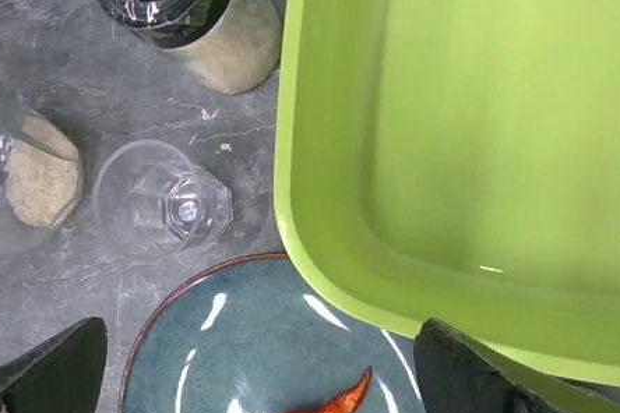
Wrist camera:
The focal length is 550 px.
[request] Which way should the gripper move sideways to line up with the blue-grey plate at x=242, y=348, left or right? Answer in JSON.
[reply] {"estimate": "left"}
[request] Straight-line check: does the lime-green tub at x=496, y=119 lie more than 100 mm from the fingertips? Answer in JSON.
[reply] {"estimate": true}
[request] Tell me if the blue-grey plate at x=242, y=348 is up or down from the lime-green tub at x=496, y=119 in this photo. Answer in JSON.
[reply] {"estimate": "down"}
